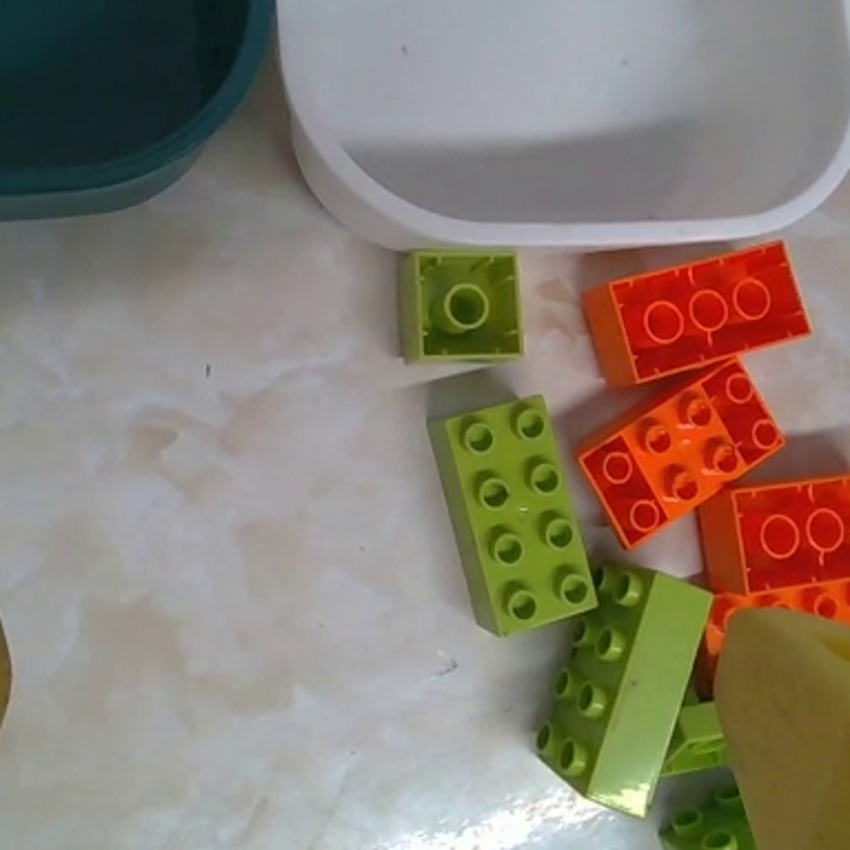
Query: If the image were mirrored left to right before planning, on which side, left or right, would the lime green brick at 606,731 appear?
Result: left
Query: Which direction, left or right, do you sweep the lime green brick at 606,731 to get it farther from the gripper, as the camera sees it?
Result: right
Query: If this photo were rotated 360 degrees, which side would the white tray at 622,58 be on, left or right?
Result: right
